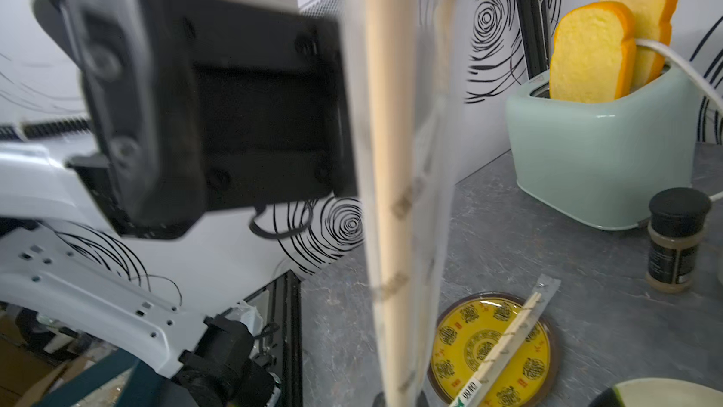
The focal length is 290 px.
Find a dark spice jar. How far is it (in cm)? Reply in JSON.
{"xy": [680, 206], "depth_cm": 25.6}
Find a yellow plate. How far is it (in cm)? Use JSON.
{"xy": [473, 323], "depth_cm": 38.4}
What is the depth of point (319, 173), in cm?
12.5
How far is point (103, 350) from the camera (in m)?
0.683
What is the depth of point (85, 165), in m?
0.181
